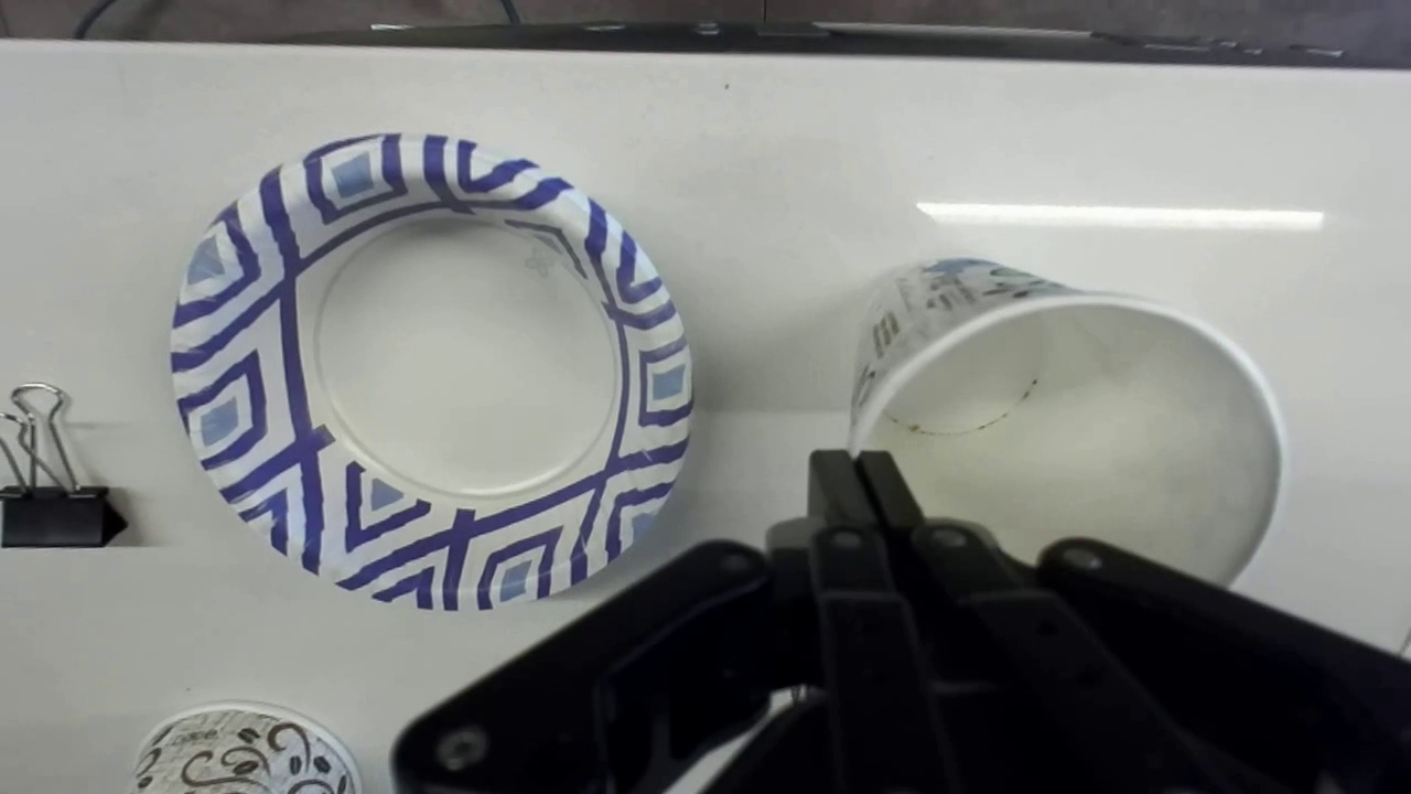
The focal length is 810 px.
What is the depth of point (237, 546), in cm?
29.4
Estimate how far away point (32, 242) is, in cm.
25.0
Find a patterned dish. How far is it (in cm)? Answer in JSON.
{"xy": [448, 544], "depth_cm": 27.5}
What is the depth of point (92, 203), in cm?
24.7
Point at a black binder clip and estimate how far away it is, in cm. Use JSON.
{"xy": [56, 516], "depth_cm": 27.3}
